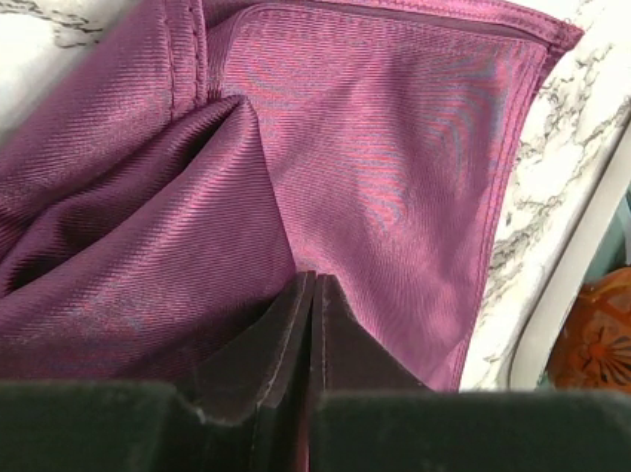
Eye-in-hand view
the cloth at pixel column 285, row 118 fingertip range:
1.8 in
